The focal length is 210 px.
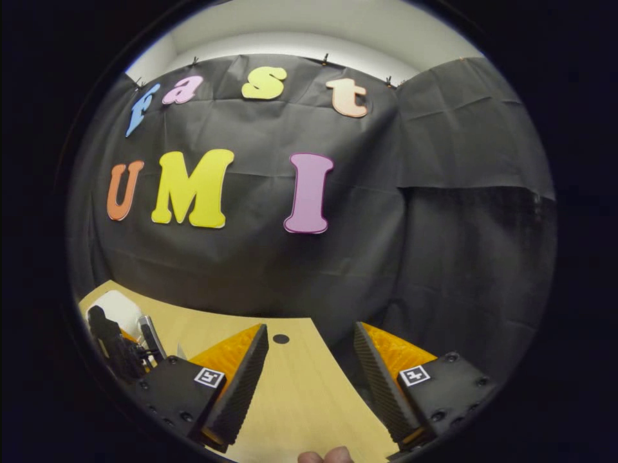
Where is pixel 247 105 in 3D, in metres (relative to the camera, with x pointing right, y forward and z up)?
(-0.249, 0.704, 0.600)

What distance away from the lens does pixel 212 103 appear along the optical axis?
67.9 cm

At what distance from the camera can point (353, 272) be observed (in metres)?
0.846

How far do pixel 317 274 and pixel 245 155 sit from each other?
1.947 ft

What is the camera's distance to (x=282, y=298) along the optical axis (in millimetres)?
787

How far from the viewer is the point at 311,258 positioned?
799mm

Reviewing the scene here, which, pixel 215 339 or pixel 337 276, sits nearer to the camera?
pixel 215 339

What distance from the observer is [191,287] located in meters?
0.727

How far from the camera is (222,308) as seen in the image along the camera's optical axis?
75.1 cm

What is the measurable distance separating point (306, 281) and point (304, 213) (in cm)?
29.7

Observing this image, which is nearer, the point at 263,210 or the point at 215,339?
the point at 215,339

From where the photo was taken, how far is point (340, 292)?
0.833 m

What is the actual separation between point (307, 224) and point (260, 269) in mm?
257

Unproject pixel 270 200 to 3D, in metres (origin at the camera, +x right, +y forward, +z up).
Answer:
(-0.138, 0.755, 0.131)

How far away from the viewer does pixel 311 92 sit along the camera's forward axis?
2.499 ft

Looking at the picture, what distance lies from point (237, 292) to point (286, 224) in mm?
359

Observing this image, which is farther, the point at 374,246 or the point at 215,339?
the point at 374,246

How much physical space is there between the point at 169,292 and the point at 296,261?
57.2 cm

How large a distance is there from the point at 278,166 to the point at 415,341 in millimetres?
992

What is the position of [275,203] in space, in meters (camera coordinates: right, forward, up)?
(-0.119, 0.758, 0.118)

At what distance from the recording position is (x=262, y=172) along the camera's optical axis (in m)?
0.748
